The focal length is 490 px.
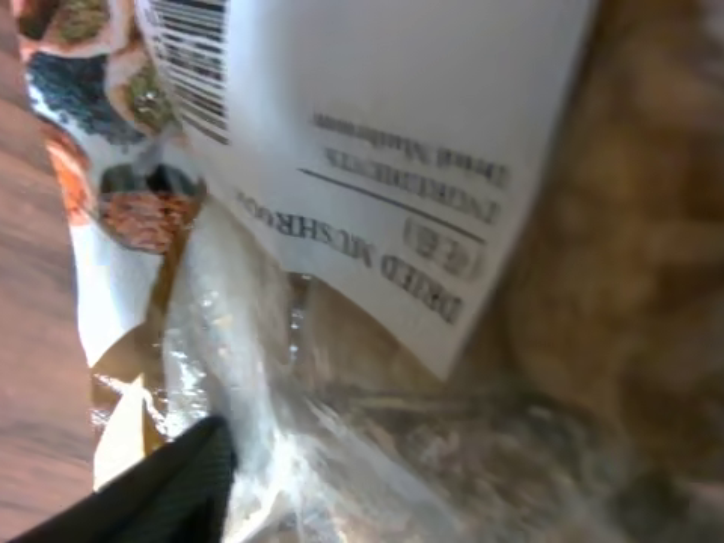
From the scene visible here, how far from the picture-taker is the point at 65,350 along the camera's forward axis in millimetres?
94

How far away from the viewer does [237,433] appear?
3.76 inches

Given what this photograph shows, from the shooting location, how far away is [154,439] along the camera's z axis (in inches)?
3.79

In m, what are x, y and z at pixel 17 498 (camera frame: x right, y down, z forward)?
(-0.074, 0.049, 0.112)

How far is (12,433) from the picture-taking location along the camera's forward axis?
0.10 meters

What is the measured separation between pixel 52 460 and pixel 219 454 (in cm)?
4.1

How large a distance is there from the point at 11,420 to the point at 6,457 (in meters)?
0.01

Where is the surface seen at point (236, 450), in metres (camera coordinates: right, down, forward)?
(-0.024, 0.034, 0.096)

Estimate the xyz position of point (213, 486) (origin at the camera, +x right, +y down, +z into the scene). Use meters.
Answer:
(-0.026, 0.038, 0.088)

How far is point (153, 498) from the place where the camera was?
6.9cm

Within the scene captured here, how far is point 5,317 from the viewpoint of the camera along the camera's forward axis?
0.09m

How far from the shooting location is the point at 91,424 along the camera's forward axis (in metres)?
0.10

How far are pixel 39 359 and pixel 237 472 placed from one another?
0.138 ft

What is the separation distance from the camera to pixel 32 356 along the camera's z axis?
9.5 cm

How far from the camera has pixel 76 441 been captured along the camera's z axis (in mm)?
102
